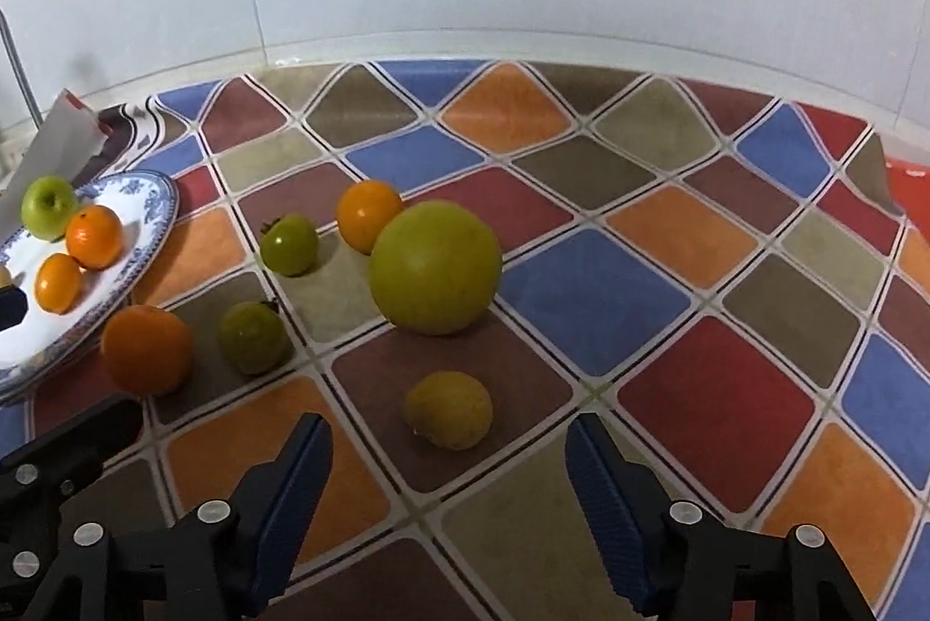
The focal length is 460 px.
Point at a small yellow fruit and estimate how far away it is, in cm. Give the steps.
Position in the image: (448, 408)
Opposite edges: (413, 387), (489, 432)
Span in pixels = √((489 - 413)² + (432 - 387)²) = 88 px
True span ≈ 2.8 cm
Depth = focal length · true span / span in pixels = 460 · 2.8 / 88 = 14.6 cm
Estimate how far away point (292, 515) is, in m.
0.08
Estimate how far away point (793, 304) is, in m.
0.18
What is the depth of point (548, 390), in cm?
16.4
